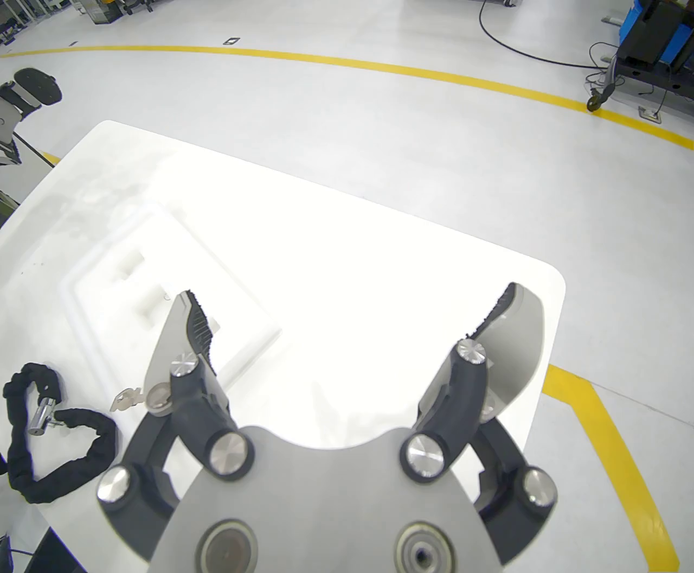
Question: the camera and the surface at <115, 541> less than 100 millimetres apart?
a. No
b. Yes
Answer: a. No

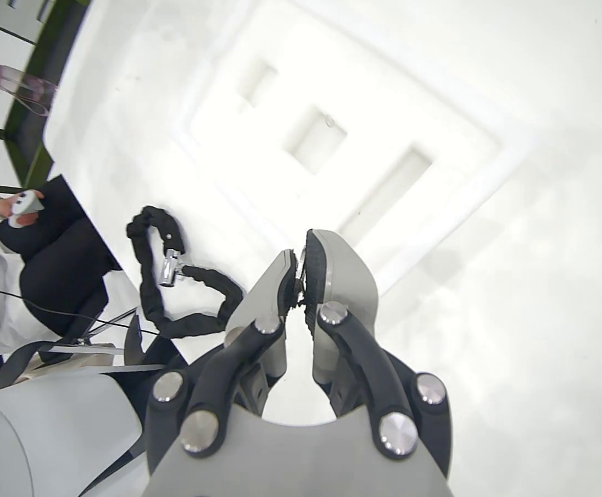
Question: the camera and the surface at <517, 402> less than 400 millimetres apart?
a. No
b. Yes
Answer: b. Yes

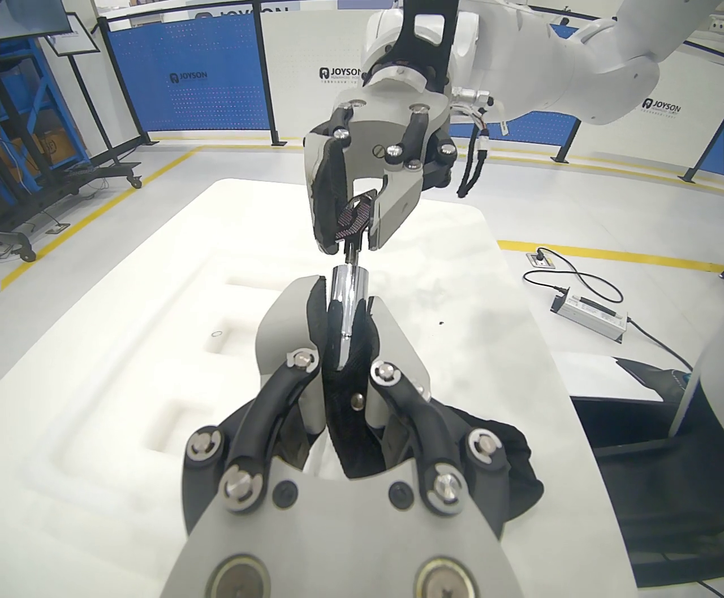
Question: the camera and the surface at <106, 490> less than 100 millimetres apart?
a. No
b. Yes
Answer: a. No

